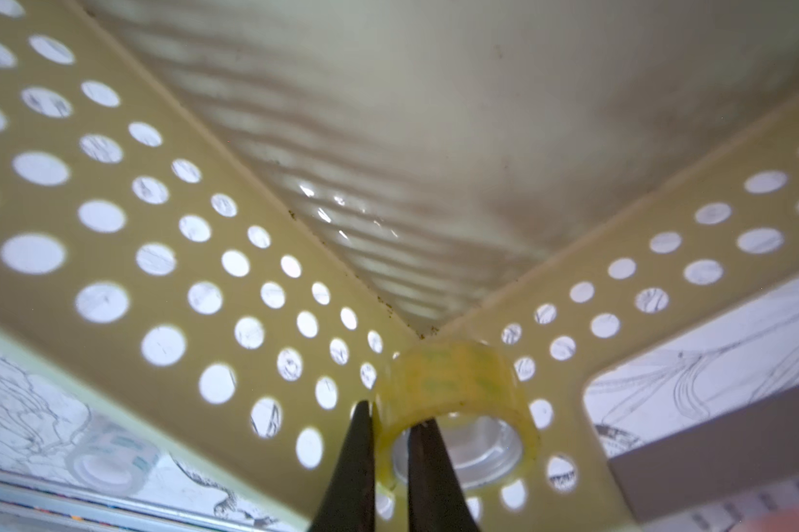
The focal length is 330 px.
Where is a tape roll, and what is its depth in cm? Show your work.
Pixel: (113, 460)
Edges: (79, 442), (145, 481)
Apparent size = sqrt((145 - 79)**2 + (481 - 442)**2) = 77 px
Physical size ~ 4.9 cm
Depth = focal length * physical size / apparent size = 330 * 4.9 / 77 = 21.0 cm
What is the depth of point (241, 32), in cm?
10.4
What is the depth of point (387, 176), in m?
0.123
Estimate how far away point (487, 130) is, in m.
0.112
